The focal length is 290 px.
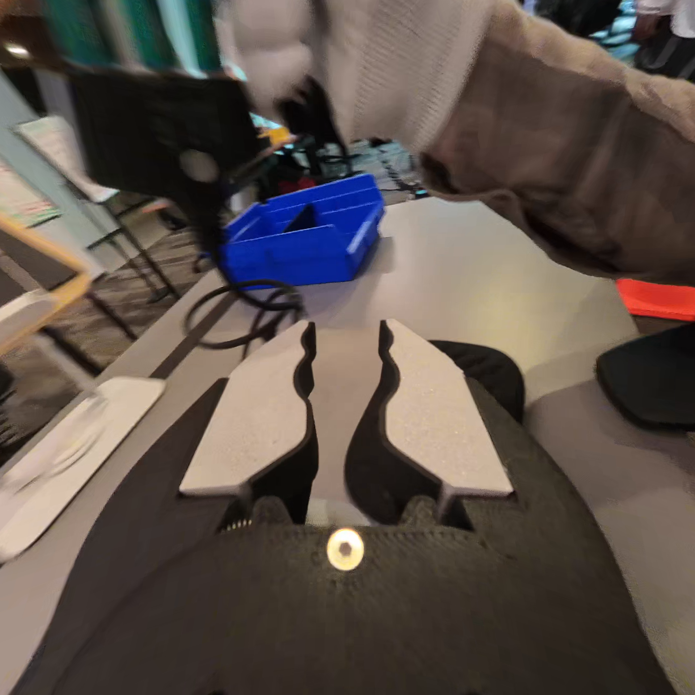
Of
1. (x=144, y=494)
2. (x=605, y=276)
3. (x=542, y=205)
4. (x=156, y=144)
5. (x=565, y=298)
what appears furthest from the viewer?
(x=565, y=298)

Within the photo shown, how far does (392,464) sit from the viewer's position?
69mm

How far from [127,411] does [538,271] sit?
0.585m

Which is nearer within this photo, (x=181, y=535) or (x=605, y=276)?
(x=181, y=535)

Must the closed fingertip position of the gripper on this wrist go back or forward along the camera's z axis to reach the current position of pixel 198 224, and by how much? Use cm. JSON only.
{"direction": "forward", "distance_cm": 2.9}

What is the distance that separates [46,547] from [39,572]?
2.4cm

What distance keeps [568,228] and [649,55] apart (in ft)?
6.661

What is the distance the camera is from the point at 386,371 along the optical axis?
103 millimetres

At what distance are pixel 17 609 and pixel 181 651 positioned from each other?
399 millimetres

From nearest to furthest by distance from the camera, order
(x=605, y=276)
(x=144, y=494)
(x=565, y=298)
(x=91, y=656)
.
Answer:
1. (x=91, y=656)
2. (x=144, y=494)
3. (x=605, y=276)
4. (x=565, y=298)

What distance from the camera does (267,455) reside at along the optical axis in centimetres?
6.8

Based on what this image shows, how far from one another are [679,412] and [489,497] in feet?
0.778

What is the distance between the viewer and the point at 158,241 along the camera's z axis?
4.722m

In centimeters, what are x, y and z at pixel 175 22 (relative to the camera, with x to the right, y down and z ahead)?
(-7.7, -14.5, 13.0)

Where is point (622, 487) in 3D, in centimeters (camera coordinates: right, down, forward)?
(18.1, 9.2, 19.3)

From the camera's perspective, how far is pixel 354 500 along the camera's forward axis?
230 mm

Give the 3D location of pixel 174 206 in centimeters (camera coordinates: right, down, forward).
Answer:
(-9.7, -7.9, 16.4)

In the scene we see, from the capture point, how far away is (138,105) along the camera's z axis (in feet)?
0.419

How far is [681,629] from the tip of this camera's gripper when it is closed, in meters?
0.226

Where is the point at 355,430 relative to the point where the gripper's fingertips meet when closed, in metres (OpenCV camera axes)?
(0.007, 0.089, 0.133)

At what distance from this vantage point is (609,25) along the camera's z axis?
116.40 inches

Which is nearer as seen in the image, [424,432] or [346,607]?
[346,607]

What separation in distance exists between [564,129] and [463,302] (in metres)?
0.227

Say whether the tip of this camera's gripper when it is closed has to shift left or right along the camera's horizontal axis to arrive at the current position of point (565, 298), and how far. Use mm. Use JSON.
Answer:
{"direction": "right", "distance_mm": 241}

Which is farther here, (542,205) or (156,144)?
(542,205)

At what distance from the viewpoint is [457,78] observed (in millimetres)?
148

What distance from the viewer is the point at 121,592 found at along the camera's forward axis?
0.047 m
